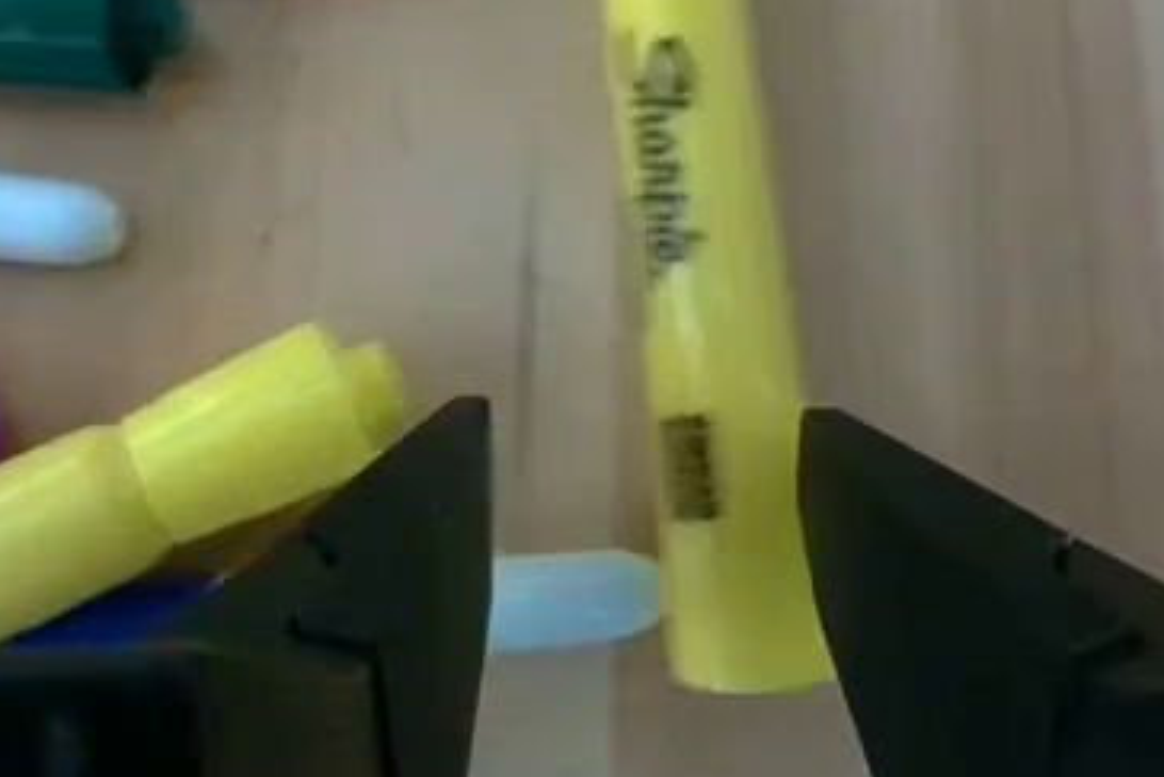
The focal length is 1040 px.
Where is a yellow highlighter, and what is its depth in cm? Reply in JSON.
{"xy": [682, 199], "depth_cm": 11.6}
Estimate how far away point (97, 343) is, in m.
0.125
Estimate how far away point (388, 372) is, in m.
0.117
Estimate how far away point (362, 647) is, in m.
0.060
